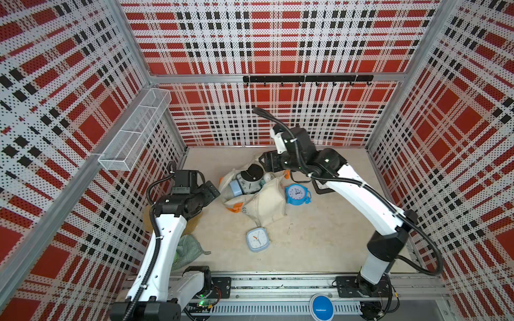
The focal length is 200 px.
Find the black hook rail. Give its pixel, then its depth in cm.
(316, 79), 88.6 cm
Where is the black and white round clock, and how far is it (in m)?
(253, 174), 0.923 m
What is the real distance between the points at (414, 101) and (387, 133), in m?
0.232
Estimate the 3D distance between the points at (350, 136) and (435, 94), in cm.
48.0
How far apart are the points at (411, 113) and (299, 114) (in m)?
0.529
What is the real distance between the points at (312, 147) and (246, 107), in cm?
65.6
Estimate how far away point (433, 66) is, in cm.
79.0
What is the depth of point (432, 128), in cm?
78.8
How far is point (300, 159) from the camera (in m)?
0.494
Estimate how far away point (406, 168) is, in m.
0.942
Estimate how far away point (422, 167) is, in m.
0.853
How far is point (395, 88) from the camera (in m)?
0.969
